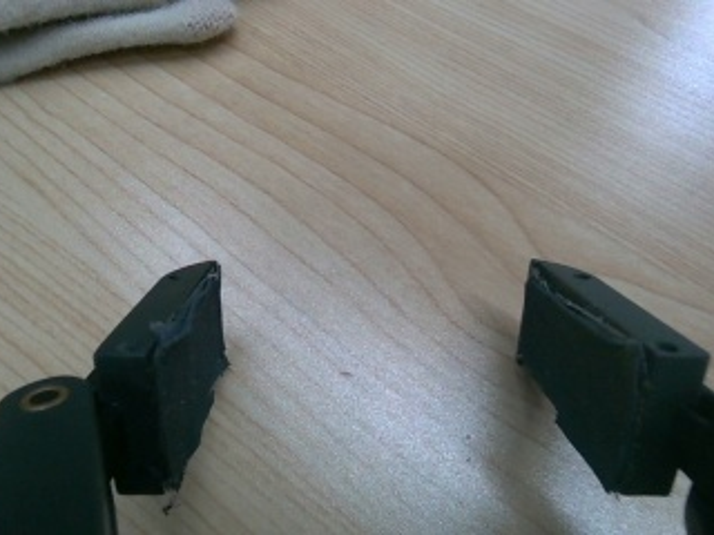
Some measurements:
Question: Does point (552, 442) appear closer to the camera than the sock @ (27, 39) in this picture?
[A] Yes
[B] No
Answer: [A]

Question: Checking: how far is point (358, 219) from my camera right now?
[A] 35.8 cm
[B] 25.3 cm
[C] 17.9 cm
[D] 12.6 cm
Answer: [D]

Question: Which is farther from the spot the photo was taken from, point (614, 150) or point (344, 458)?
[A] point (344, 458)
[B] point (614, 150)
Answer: [B]

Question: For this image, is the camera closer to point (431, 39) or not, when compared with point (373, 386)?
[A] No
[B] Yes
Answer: [A]

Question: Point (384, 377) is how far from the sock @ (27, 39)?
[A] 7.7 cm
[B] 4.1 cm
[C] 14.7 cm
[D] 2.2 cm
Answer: [C]

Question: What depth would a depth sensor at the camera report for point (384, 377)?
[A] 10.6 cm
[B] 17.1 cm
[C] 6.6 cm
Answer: [A]

